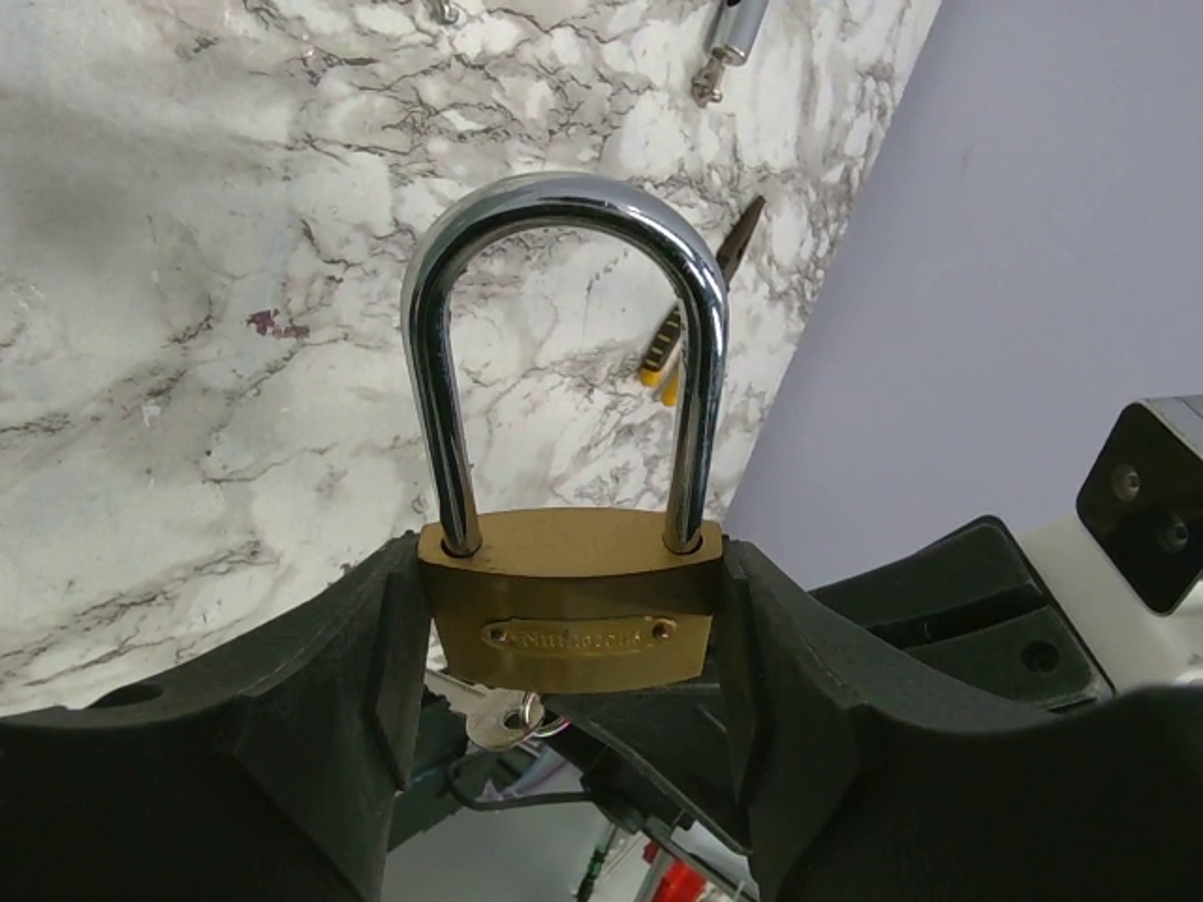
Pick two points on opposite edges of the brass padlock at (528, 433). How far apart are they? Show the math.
Real span ≈ 4.9 cm
Opposite edges: (425, 433), (713, 433)
Apparent span = 713 − 425 = 288 px
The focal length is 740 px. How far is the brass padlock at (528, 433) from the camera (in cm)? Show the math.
Depth = focal length × real span / apparent span = 740 × 4.9 / 288 = 12.6 cm
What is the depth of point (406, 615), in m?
0.120
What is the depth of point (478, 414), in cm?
37.8
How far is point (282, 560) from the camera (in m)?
0.313
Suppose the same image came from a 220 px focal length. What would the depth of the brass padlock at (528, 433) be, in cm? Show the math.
Depth = focal length × real span / apparent span = 220 × 4.9 / 288 = 3.7 cm
